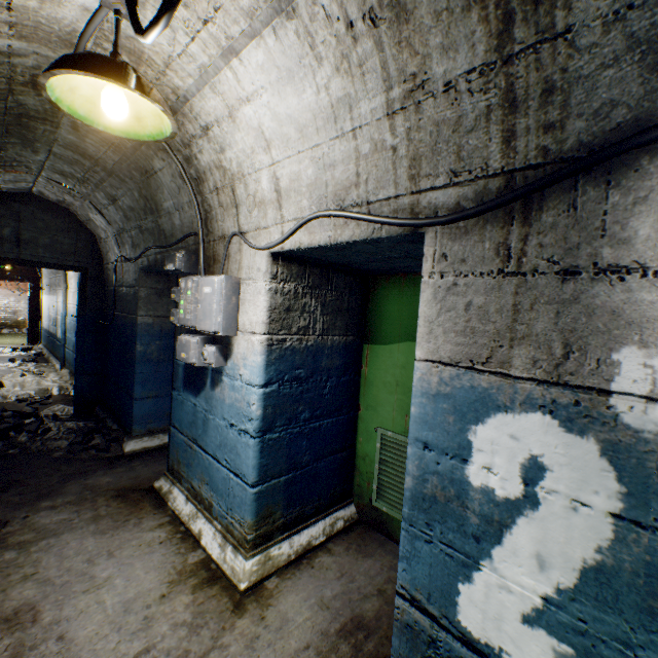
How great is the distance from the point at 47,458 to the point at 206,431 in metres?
2.37

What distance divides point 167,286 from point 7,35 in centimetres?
262

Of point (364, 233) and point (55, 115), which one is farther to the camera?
point (55, 115)

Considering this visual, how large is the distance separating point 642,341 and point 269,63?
1782mm

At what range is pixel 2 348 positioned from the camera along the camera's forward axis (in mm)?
9656

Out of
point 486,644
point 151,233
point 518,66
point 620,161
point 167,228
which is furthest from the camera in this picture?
point 151,233

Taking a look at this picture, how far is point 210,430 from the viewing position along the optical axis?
2.54m

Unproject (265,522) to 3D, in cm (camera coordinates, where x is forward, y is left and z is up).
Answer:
(223, 43, -132)

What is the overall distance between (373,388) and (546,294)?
73.1 inches

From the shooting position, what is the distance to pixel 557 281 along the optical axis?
3.28 feet

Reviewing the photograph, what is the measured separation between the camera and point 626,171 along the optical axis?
89cm

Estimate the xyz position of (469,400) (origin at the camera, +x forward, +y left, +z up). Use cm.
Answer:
(118, -50, -26)

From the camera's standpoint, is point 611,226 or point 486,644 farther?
point 486,644

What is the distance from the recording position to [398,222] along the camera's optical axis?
132cm

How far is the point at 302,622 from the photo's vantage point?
6.15 ft

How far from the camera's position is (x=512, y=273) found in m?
1.09

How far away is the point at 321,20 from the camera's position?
4.16 feet

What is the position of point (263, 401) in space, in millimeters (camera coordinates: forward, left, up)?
(2143, 425, -472)

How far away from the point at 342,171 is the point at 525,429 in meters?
1.31

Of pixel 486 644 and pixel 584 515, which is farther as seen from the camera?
pixel 486 644

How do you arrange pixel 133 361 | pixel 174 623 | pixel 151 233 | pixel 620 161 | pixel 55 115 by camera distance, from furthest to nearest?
pixel 133 361
pixel 151 233
pixel 55 115
pixel 174 623
pixel 620 161

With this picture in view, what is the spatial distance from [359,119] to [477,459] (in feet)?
4.71

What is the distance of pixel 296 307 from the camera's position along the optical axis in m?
2.28
